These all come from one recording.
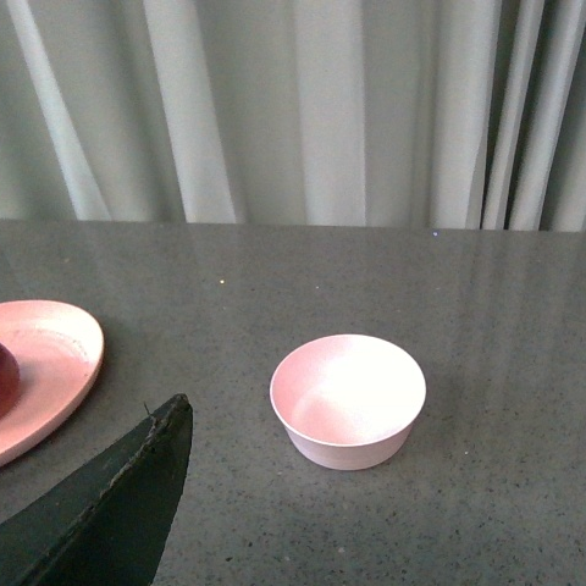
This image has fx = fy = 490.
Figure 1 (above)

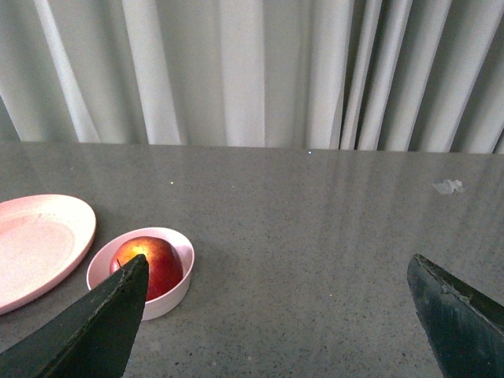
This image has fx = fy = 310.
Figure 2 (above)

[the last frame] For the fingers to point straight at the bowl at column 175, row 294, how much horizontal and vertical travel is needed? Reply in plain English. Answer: Move 9.3 cm to the left and 20.0 cm down to align with the bowl at column 175, row 294.
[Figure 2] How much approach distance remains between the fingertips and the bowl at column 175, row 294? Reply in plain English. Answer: Something like 16.6 cm.
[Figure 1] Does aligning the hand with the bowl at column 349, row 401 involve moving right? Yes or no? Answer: No.
